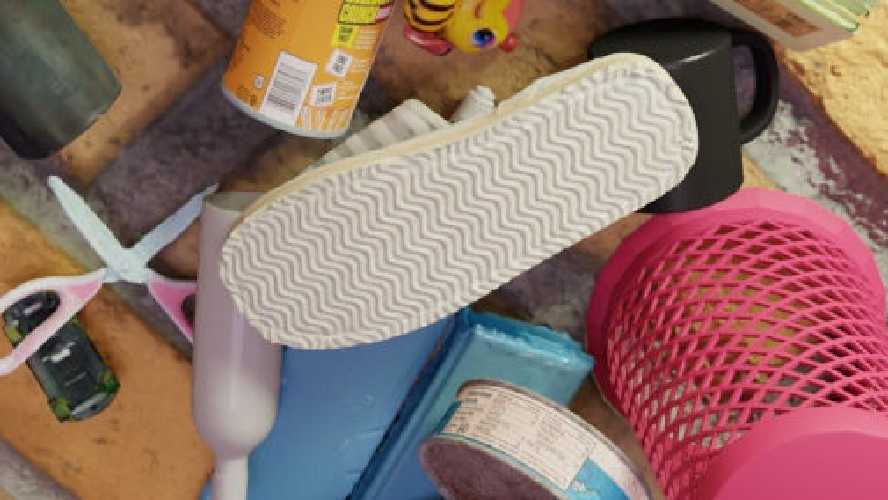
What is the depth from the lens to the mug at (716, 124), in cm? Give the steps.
Opposite edges: (682, 17), (682, 212)
Physical span parallel to the image plane ~ 10.9 cm
Span in the image = 212 - 17 = 195 px
Focal length ~ 1610 px
Depth = focal length * physical span / span in the image = 1610 * 10.9 / 195 = 90.0 cm
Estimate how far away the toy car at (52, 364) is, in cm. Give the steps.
Opposite edges: (23, 297), (96, 415)
Physical span parallel to the image plane ~ 8.3 cm
Span in the image = sqrt((96 - 23)**2 + (415 - 297)**2) = 139 px
Depth = focal length * physical span / span in the image = 1610 * 8.3 / 139 = 96.1 cm
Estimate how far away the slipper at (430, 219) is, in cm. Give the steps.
Opposite edges: (230, 297), (695, 119)
Physical span parallel to the image plane ~ 27.0 cm
Span in the image = sqrt((695 - 230)**2 + (297 - 119)**2) = 498 px
Depth = focal length * physical span / span in the image = 1610 * 27.0 / 498 = 87.3 cm
